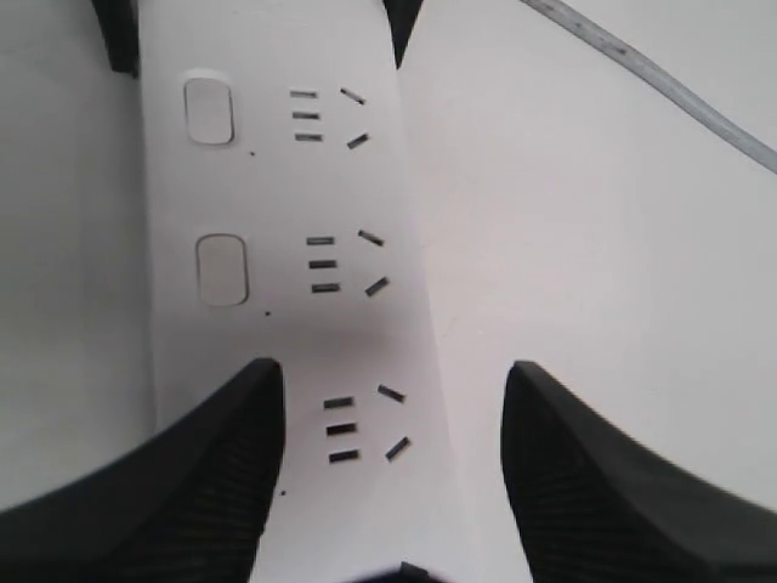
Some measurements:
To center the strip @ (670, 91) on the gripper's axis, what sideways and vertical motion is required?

Move 0.123m to the right and 0.053m up.

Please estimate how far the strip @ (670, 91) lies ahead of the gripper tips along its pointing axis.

It's 0.169m.

